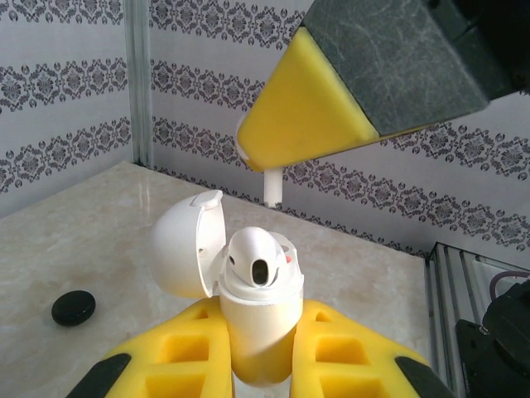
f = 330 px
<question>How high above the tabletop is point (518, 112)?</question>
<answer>0.276 m.</answer>
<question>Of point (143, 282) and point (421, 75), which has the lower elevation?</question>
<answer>Point (143, 282).</answer>
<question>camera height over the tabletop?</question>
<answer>0.362 m.</answer>
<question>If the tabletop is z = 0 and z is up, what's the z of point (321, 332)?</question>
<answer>0.304 m.</answer>
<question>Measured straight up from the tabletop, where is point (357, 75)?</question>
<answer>0.351 m.</answer>
